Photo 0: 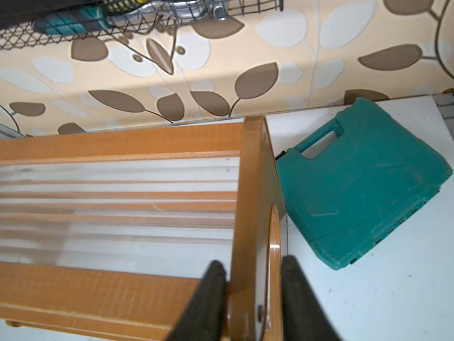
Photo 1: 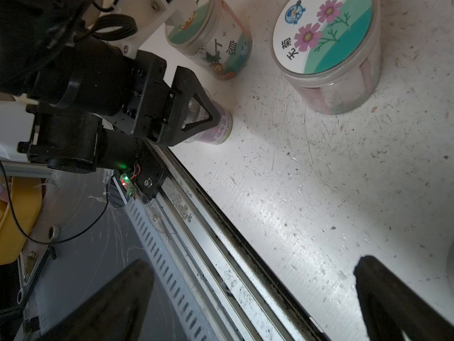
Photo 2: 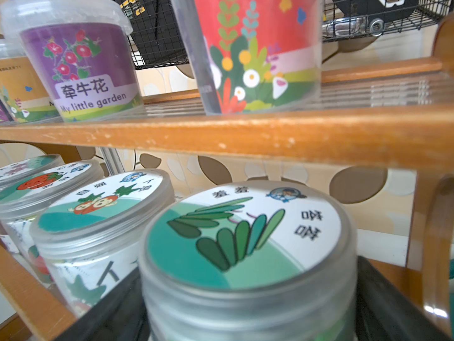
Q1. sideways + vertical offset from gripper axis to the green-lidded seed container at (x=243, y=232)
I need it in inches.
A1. left 0.1 inches, up 1.3 inches

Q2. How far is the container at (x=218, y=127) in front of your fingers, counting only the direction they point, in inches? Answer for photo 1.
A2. 7.6 inches

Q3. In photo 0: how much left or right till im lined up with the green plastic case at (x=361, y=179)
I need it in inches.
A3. right 7.0 inches

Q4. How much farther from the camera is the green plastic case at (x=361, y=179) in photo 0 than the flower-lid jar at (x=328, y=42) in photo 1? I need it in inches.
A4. 7.2 inches

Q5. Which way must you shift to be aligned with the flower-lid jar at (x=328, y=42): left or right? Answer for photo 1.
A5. right

